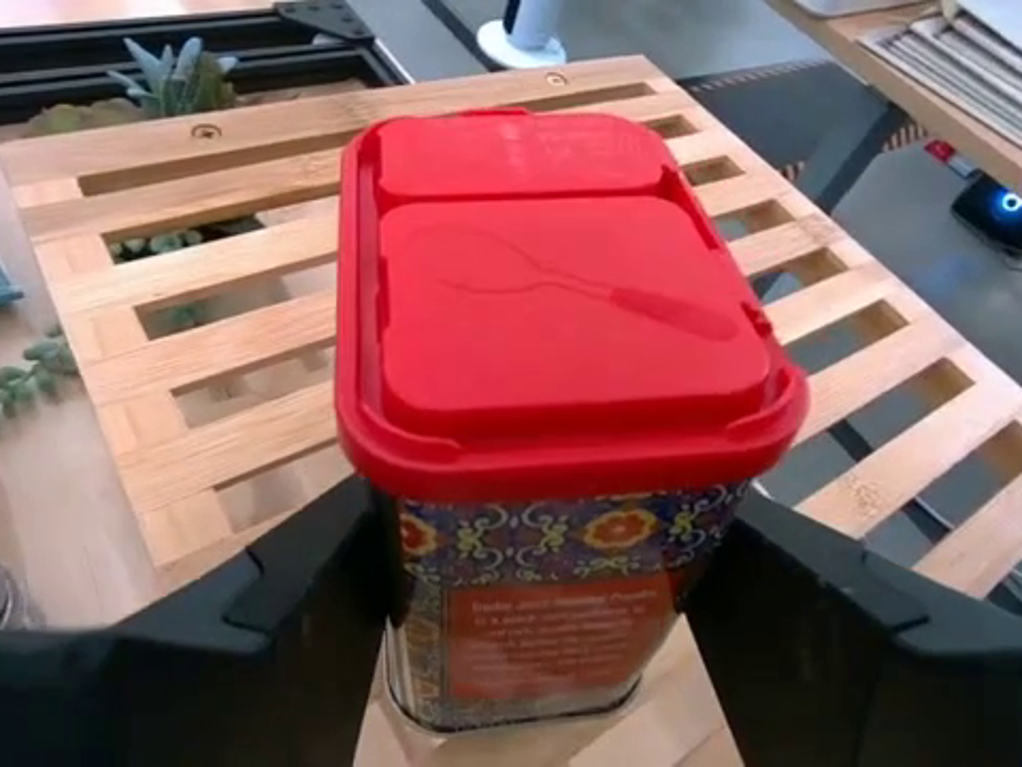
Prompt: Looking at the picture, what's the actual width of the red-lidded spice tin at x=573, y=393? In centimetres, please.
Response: 5 cm

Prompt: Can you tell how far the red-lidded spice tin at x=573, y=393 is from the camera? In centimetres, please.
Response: 6 cm

